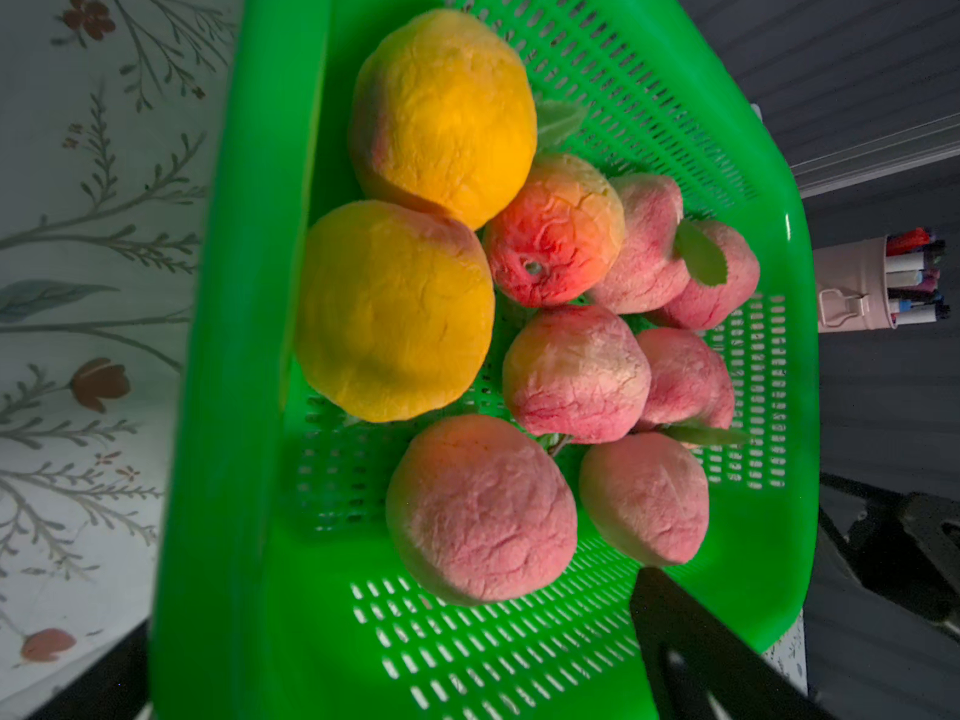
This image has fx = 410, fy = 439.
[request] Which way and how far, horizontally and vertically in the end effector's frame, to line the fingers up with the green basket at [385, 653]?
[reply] 1.7 cm left, 5.4 cm down
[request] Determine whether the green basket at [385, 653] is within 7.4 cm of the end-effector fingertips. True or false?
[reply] true
